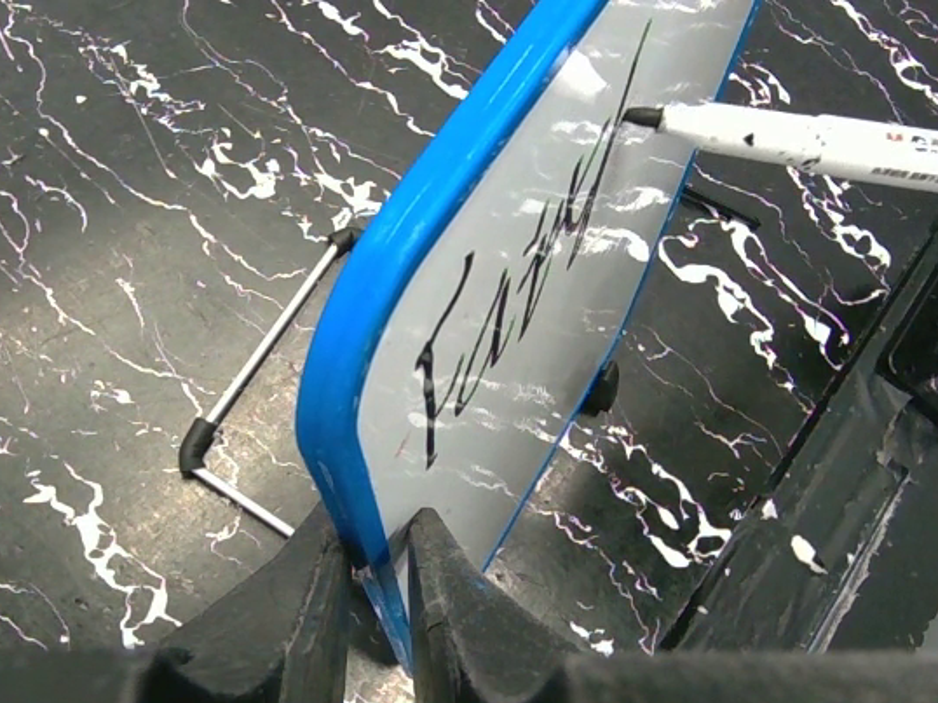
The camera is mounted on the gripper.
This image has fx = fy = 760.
Give the distance from the end effector fingertips to the whiteboard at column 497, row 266. Report lengths in cm.
Answer: 6.0
Relative to the gripper, is the white marker on the left? Answer yes or no.
Answer: No.
how far forward along the gripper's axis is the white marker relative to the finger tips
Report lengths in cm.
Answer: 4.4
